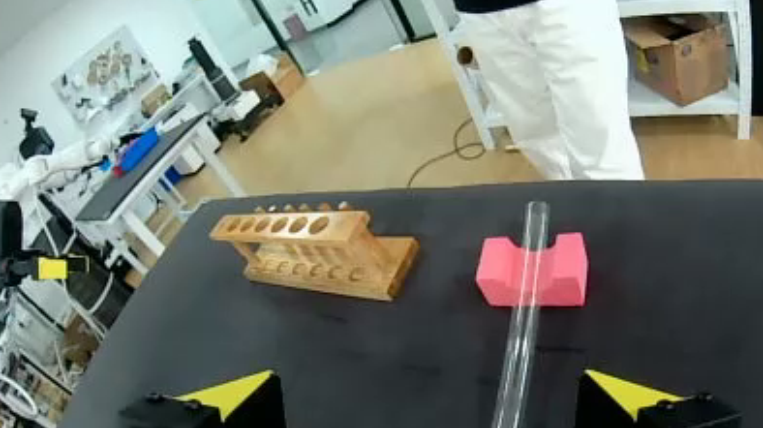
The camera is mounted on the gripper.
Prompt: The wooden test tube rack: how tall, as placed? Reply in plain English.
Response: Its top is 85 mm up.

